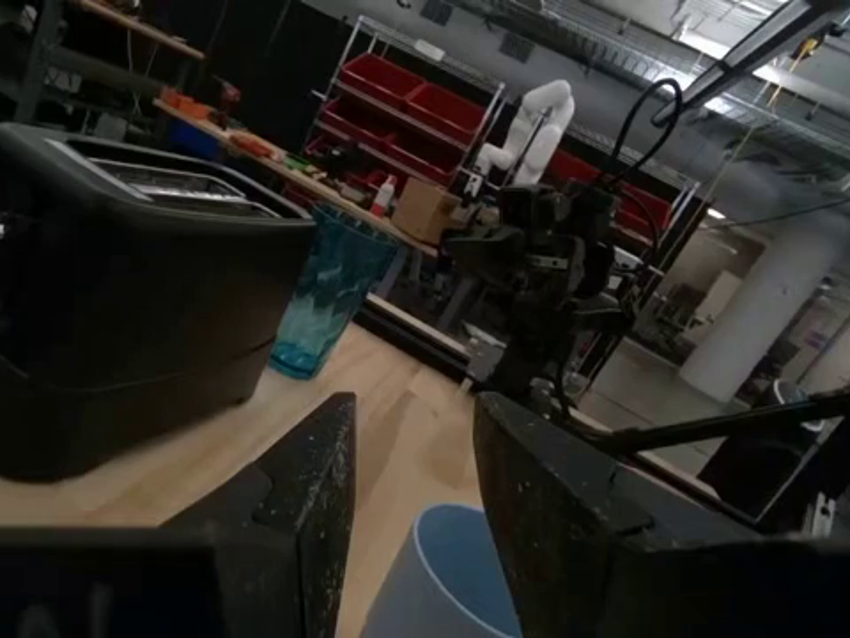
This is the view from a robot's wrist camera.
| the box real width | 271 mm |
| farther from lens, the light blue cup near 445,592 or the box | the box |
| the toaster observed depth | 282 mm |
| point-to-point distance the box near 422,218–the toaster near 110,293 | 2543 mm |
